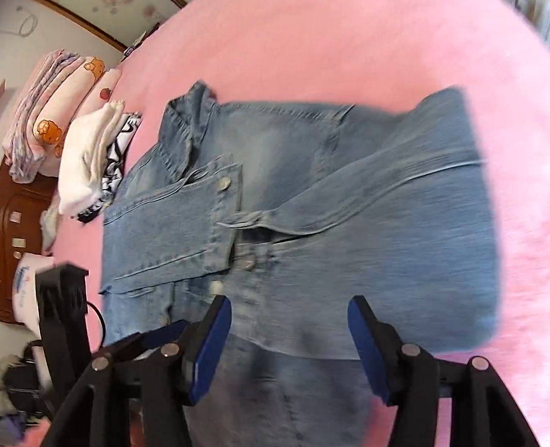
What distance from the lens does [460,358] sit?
14.2 centimetres

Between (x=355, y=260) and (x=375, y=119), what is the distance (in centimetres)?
14.5

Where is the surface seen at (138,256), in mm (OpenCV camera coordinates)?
(-242, 56, 396)

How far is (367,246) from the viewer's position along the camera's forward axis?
20.4 cm

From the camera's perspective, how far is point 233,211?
0.991 feet

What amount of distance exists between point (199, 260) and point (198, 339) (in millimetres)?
236

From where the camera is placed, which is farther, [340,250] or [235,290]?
[235,290]

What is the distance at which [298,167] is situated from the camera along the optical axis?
0.27m

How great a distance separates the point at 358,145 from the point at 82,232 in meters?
0.84

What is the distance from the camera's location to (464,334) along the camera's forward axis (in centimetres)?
14.4

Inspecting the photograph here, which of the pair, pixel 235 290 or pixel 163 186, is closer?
pixel 235 290

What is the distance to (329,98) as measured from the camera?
273mm

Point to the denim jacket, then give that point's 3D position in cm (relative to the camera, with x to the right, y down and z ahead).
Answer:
[371,218], at (8.3, -0.5, 20.7)

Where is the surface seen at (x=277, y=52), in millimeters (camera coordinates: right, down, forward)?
(0, -285, 352)

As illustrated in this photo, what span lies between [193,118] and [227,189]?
0.521 feet

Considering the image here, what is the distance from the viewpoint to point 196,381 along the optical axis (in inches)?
2.59

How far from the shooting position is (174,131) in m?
0.42

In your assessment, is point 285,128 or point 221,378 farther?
point 285,128
